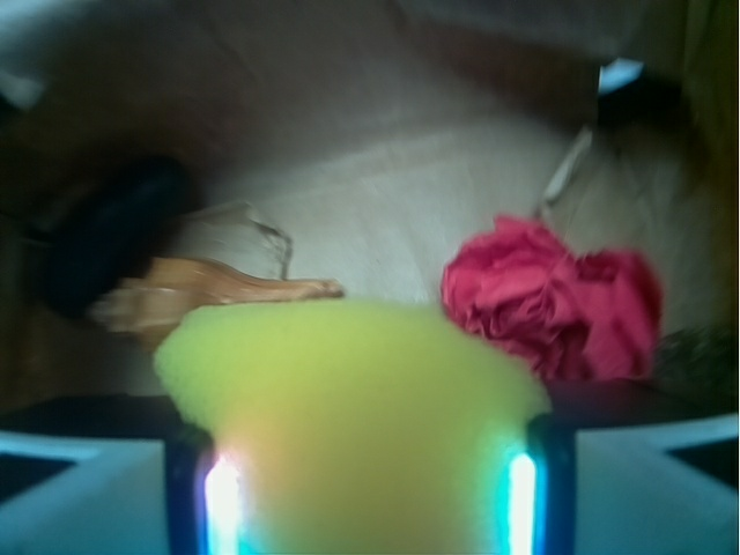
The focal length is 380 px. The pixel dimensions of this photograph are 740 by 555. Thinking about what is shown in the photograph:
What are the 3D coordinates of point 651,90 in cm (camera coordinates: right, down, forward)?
(11.4, -7.3, 13.3)

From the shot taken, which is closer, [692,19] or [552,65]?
[692,19]

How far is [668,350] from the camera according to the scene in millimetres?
128

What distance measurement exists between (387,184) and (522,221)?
0.188ft

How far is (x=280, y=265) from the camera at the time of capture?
148mm

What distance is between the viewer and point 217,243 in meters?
0.150

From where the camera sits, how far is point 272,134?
0.153 metres

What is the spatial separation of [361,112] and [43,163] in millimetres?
115

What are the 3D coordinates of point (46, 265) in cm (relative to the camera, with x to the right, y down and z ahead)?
(-11.1, -0.6, 13.2)

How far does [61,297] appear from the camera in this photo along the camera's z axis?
13.3 cm

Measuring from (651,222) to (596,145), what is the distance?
3.9 centimetres

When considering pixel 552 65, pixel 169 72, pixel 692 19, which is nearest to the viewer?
pixel 692 19

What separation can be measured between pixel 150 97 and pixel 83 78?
2.8 centimetres

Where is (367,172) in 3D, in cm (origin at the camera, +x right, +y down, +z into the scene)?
(0.6, -4.5, 15.7)

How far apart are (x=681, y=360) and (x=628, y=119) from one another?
0.097 meters

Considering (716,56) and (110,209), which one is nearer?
(716,56)

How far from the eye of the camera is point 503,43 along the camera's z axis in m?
0.131

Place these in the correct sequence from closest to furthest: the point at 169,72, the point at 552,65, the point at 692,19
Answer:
the point at 692,19 → the point at 169,72 → the point at 552,65

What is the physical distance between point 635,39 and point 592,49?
0.50 inches

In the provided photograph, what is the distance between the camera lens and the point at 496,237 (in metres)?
0.119

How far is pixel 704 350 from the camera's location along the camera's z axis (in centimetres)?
11.4

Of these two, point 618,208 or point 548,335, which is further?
point 618,208

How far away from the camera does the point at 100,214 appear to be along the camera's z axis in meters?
0.132
